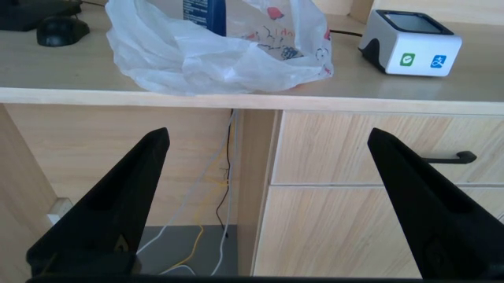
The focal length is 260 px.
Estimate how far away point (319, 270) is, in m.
0.54
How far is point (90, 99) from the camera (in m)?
0.28
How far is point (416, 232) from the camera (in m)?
0.09
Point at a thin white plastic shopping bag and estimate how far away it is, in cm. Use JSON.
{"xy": [220, 54], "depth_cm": 20.3}
